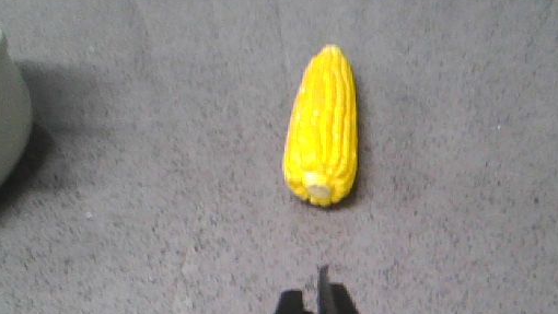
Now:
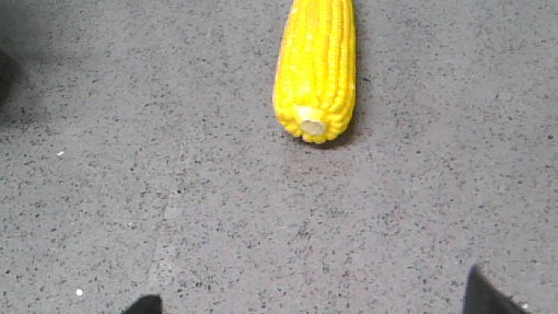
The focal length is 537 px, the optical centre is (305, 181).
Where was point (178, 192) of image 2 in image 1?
[196, 249]
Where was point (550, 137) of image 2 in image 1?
[536, 200]
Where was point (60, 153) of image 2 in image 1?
[89, 215]
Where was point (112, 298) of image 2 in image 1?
out of view
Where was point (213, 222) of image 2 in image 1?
[227, 277]
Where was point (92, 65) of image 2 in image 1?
[120, 136]
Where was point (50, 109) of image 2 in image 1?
[81, 176]
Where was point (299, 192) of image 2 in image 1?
[306, 249]
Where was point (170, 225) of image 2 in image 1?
[187, 280]
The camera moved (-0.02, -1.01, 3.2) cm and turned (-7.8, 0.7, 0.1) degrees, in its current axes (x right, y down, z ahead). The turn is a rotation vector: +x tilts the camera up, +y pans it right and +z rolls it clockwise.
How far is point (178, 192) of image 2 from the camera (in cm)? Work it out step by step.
In image 1: (196, 249)
Lens distortion: small
Corrected for the turn = (196, 249) rotated by (7.8, -0.7, -0.1) degrees = (190, 176)
Disparity in y = 176 - 192 = -16 px
Pixels from centre = 176 - 181 = -5 px
Depth = (focal length * move down - pixels from centre * move ahead) / disparity = (537 * (-1.01) - (-5) * 3.2) / (-16) = (-542.37 - (-16)) / (-16) = -526.37 / (-16) = 32.9 cm
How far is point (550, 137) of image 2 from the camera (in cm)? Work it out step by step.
In image 1: (536, 200)
Lens distortion: small
Corrected for the turn = (536, 200) rotated by (7.8, -0.7, -0.1) degrees = (529, 126)
Disparity in x = 529 - 550 = -21 px
Pixels from centre = 529 - 305 = 224 px
Depth = (focal length * move right - pixels from centre * move ahead) / disparity = (537 * (-0.02) - 224 * 3.2) / (-21) = (-10.74 - 716.8) / (-21) = -727.54 / (-21) = 34.6 cm
